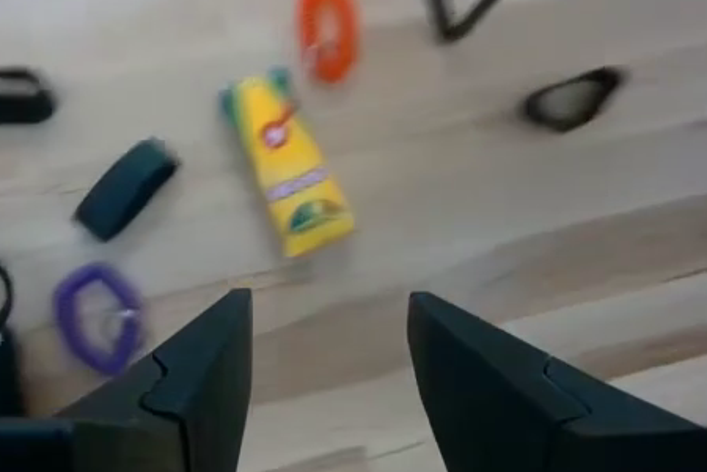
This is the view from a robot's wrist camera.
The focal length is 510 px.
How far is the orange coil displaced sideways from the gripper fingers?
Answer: 0.017 m right
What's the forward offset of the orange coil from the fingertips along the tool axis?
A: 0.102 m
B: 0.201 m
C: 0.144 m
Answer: B
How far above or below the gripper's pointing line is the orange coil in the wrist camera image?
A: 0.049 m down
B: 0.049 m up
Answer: B
